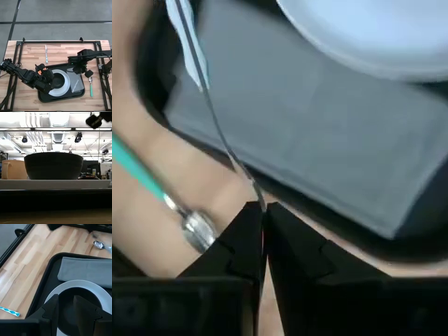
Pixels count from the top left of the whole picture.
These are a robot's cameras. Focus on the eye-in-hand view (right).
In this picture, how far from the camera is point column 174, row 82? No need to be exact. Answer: 28cm
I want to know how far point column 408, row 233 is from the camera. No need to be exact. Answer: 29cm
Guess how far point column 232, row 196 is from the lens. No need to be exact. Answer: 31cm
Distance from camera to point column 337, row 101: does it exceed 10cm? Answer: yes
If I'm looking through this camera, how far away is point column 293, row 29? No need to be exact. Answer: 26cm
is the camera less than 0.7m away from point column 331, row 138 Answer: yes
